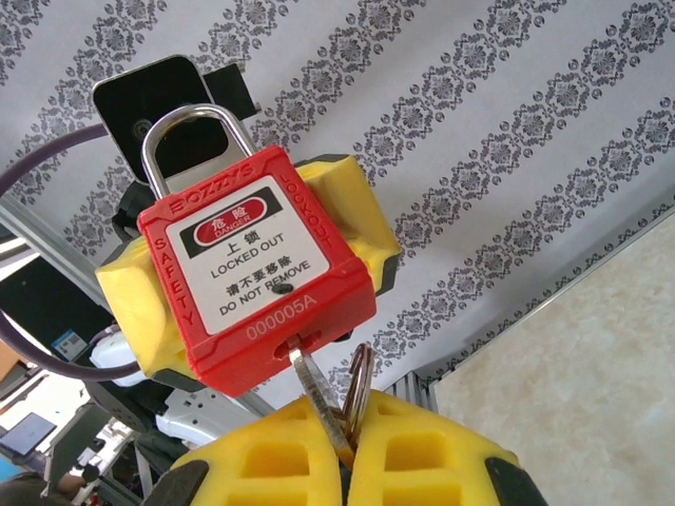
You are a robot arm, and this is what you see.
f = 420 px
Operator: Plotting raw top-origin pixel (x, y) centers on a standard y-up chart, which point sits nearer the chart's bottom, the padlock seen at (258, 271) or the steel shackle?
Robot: The steel shackle.
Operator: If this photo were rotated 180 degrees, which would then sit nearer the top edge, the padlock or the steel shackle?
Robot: The padlock.
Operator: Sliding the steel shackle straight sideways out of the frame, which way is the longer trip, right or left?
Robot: Right.
